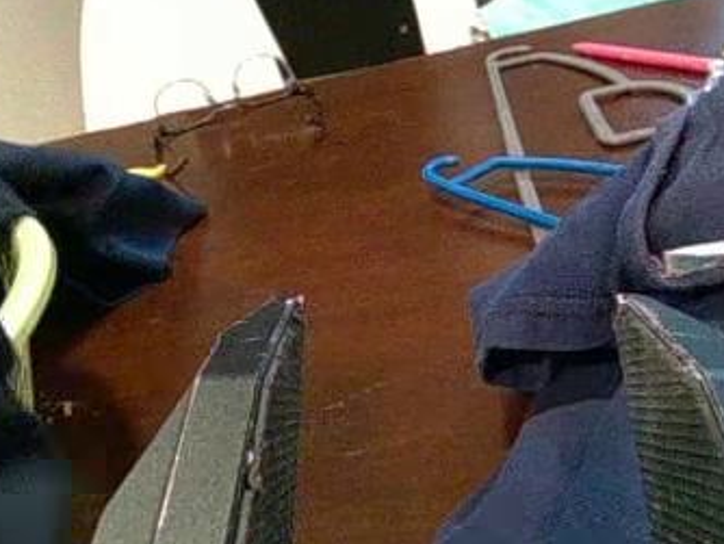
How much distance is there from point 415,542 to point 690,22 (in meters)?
0.512

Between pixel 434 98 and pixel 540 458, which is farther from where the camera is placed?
pixel 434 98

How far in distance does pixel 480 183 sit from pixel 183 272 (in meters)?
0.182

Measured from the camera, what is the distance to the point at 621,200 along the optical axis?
295mm

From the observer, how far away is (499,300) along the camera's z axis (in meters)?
0.307

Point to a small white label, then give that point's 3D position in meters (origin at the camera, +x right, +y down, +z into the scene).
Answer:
(703, 254), at (0.102, -0.005, 0.265)

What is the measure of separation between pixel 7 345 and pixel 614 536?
8.23 inches

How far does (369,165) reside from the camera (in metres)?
0.589

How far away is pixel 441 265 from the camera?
1.476 feet

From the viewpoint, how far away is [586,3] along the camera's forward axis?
3.023 feet

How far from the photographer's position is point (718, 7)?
26.44 inches

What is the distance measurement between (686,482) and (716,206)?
0.203m

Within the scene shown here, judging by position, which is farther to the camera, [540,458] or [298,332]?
[540,458]

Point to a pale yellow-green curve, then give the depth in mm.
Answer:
[29, 282], 382 mm

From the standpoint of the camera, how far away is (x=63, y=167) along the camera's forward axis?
1.655 ft

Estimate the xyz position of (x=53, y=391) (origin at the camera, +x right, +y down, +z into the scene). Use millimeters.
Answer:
(-154, 59, 451)

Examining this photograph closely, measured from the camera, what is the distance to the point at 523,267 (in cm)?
31.0

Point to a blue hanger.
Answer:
[527, 178]

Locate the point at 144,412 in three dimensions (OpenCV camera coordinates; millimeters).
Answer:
(-99, 63, 411)

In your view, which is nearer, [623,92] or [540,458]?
[540,458]
